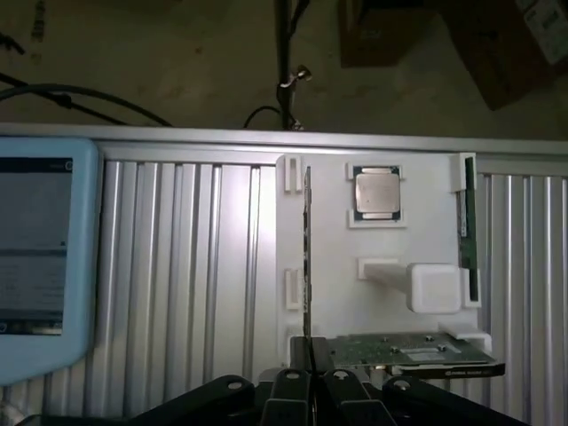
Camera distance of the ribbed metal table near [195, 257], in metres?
roughly 0.352 m
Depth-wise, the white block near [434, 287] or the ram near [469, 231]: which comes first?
the white block
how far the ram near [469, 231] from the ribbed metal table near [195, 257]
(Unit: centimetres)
roughly 26.7 cm
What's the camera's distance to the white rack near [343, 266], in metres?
roughly 0.341 m
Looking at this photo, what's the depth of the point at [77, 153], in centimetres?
roughly 32.1 cm
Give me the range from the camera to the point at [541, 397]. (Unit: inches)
roughly 13.4 in
